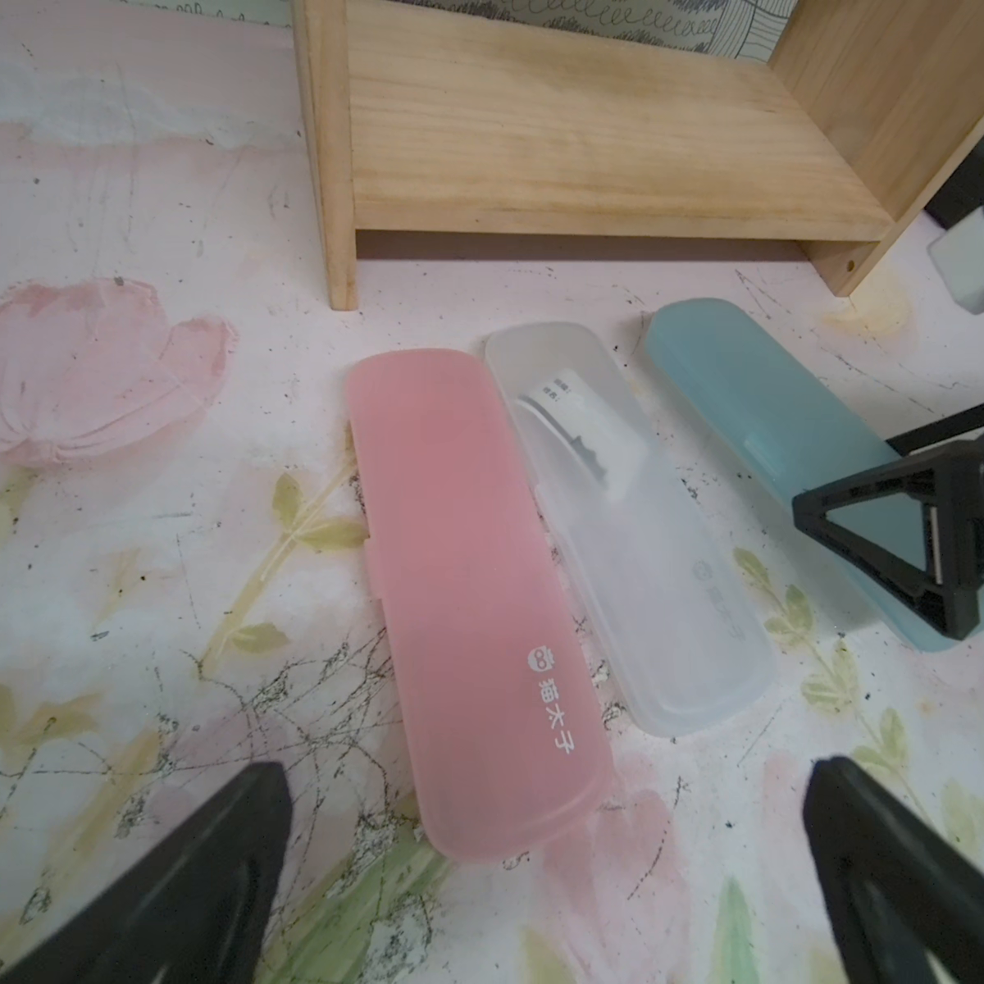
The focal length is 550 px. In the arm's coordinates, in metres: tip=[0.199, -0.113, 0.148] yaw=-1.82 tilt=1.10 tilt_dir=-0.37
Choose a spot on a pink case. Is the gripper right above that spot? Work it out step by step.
Pink case: pixel (512, 760)
Spot straight below the gripper: (472, 842)
Error right in the image ≈ 0.012 m
Error up in the image ≈ 0.025 m
Image right, in the arm's axes = (cos(yaw), sin(yaw)) = (cos(-1.82), sin(-1.82)) = (-0.247, -0.969)
Image up, in the arm's axes = (-sin(yaw), cos(yaw)) = (0.969, -0.247)
Move = error right * image right + error up * image up = 0.012 * (-0.247, -0.969) + 0.025 * (0.969, -0.247) = (0.021, -0.018) m
Target = tip + move = (0.199, -0.113) + (0.021, -0.018) = (0.220, -0.131) m
Distance to move = sqrt(0.021^2 + (-0.018)^2) = 0.028 m
Lined up (within 0.02 m)? 0.028 >= 0.02, so no
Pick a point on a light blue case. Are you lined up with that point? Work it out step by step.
Light blue case: pixel (768, 407)
Spot straight below the gripper: (472, 842)
Error right in the image ≈ 0.139 m
Error up in the image ≈ 0.183 m
Image right, in the arm's axes = (cos(yaw), sin(yaw)) = (cos(-1.82), sin(-1.82)) = (-0.247, -0.969)
Image up, in the arm's axes = (-sin(yaw), cos(yaw)) = (0.969, -0.247)
Move = error right * image right + error up * image up = 0.139 * (-0.247, -0.969) + 0.183 * (0.969, -0.247) = (0.143, -0.180) m
Target = tip + move = (0.199, -0.113) + (0.143, -0.180) = (0.342, -0.293) m
Distance to move = sqrt(0.143^2 + (-0.180)^2) = 0.230 m
Lined up (within 0.02 m)? 0.230 >= 0.02, so no
